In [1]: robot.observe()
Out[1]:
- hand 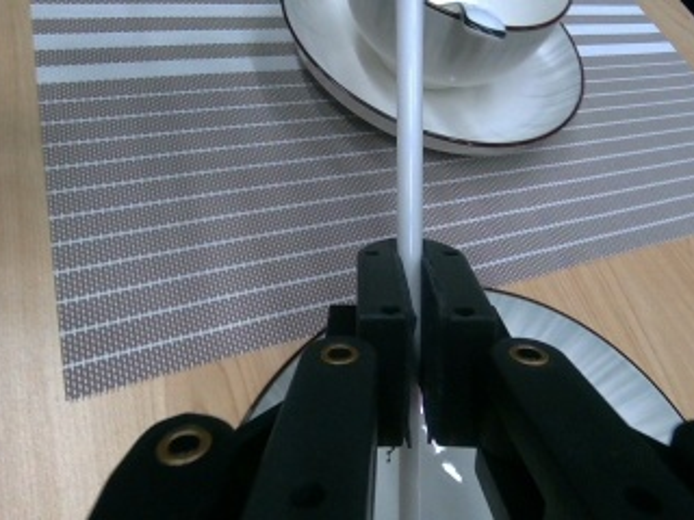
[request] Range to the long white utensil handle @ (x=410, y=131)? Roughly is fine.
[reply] 4 in or so.
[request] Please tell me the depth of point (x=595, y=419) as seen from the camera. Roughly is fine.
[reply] Roughly 2 in.
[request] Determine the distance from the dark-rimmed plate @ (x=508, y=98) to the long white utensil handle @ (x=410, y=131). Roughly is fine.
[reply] It's about 9 in.
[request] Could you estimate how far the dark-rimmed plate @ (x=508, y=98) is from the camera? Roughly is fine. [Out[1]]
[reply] About 11 in from the camera.
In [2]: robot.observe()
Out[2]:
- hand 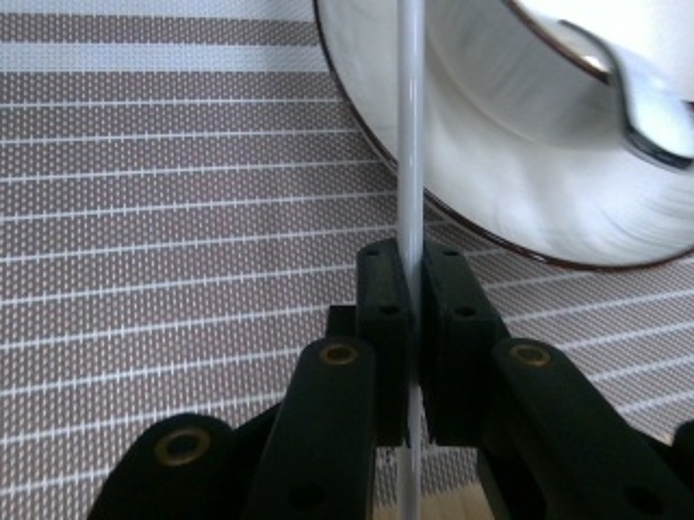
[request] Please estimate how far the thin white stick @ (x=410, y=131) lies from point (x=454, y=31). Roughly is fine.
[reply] I get 2 in.
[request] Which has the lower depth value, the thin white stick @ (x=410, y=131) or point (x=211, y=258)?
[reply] The thin white stick @ (x=410, y=131) is in front.
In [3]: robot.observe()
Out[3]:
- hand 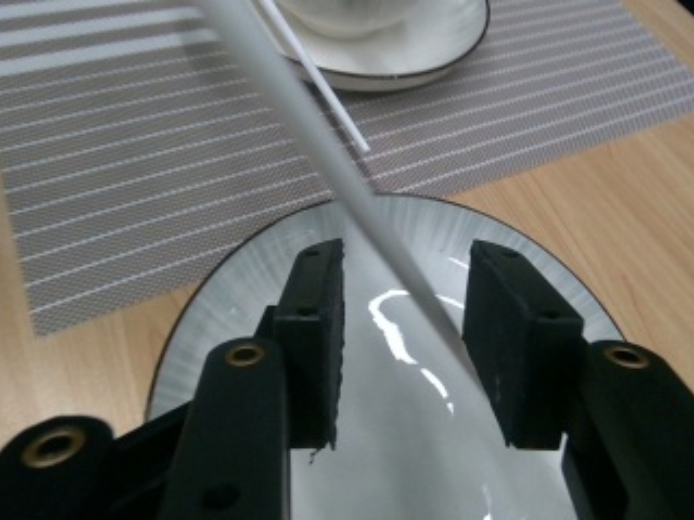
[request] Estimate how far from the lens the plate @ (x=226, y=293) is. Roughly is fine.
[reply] Around 7 in.
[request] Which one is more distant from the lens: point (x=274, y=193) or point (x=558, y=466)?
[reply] The more distant is point (x=274, y=193).
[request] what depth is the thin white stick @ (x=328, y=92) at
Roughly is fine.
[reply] Around 9 in.
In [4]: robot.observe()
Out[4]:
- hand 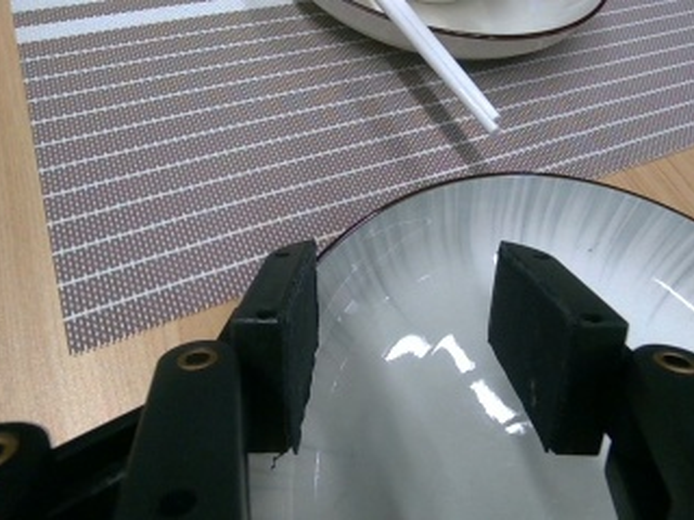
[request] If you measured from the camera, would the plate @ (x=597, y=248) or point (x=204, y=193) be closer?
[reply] That's the plate @ (x=597, y=248).
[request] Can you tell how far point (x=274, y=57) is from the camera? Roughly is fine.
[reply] Looks like 9 in.
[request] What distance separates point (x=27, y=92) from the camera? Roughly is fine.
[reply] I'd say 8 in.
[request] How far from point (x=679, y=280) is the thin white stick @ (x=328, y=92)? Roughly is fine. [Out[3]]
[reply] Just about 8 in.
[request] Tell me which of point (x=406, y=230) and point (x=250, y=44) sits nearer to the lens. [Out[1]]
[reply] I'd say point (x=406, y=230).
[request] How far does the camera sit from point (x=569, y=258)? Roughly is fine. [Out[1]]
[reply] Approximately 10 in.
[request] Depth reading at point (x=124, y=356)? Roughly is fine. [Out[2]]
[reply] I'd say 6 in.
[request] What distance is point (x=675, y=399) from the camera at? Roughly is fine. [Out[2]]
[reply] It's about 7 in away.
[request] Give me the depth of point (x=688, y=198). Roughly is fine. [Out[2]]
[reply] It's 7 in away.
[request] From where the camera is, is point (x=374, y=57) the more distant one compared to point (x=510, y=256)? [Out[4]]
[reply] yes
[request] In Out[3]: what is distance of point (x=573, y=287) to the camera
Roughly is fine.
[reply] It's 8 in away.
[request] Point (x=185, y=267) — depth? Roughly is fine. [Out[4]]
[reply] Estimated at 6 in.
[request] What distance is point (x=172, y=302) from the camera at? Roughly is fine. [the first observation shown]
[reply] Around 7 in.
